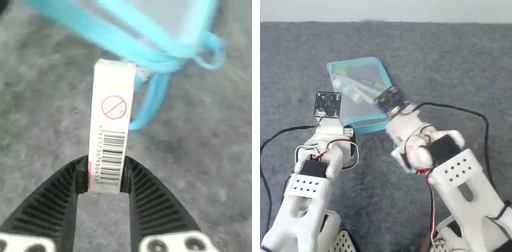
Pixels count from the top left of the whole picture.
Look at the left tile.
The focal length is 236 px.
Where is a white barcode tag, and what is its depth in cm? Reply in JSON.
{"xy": [111, 131], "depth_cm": 10.9}
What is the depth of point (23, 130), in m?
0.21
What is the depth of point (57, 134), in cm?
20.8
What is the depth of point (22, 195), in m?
0.21
